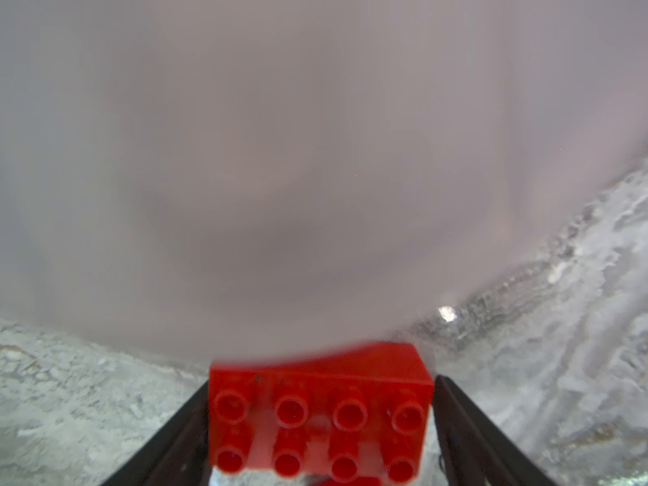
Q: Is it the case that the point at (480,350) is closer to the camera than the point at (269,383)? Write 1 for yes and 0 for no.
A: 0
Q: Checking: how far is the red brick at (317,404) from my camera right now? Reply in plain English.
A: Depth: 0.077 metres.
Q: Estimate the true distance between the red brick at (317,404) and the point at (60,254). Reply in plain English.
A: Estimated: 0.093 metres.
Q: How far is the point at (60,254) from me, looking through this camera? Reply in plain English.
A: The depth is 0.089 metres.
Q: Need depth of the point at (109,329) from the camera. Reply in plain English.
A: Approximately 0.094 metres.
